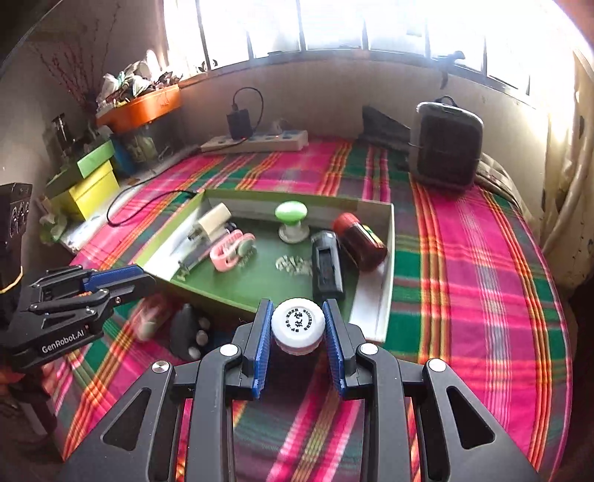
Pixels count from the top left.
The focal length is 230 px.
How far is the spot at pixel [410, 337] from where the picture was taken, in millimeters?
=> 157 mm
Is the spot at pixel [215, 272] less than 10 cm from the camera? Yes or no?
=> No
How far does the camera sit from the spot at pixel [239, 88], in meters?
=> 0.477 m
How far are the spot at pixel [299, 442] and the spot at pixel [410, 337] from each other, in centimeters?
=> 11.6 cm
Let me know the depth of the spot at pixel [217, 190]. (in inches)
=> 11.3 in
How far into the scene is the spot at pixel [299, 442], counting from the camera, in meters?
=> 0.113 m
